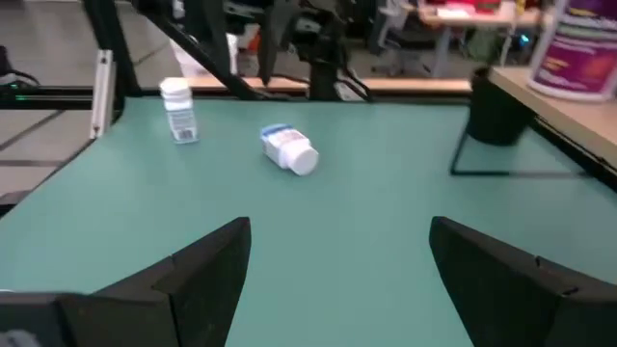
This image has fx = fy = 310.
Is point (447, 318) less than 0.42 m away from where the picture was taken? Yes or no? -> Yes
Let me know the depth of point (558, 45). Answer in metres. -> About 0.247 m
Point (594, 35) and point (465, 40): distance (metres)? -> About 4.135 m
